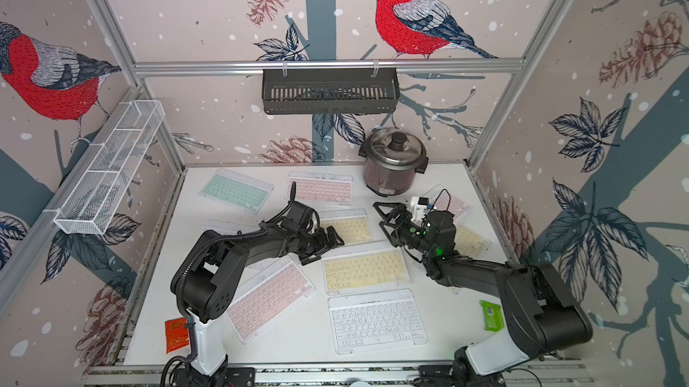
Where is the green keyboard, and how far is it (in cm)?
(249, 194), 113.7 cm
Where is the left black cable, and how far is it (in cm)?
(166, 372), 70.9 cm
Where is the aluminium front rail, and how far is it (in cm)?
(555, 384), 76.3 cm
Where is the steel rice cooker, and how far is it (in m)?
(395, 157), 0.999 m
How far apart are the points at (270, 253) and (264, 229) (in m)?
0.057
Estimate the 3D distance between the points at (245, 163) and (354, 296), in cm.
69.8
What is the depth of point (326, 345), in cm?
81.0
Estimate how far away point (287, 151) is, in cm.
123.8
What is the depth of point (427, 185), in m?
1.149
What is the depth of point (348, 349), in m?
0.801
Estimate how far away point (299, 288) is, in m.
0.906
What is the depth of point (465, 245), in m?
0.987
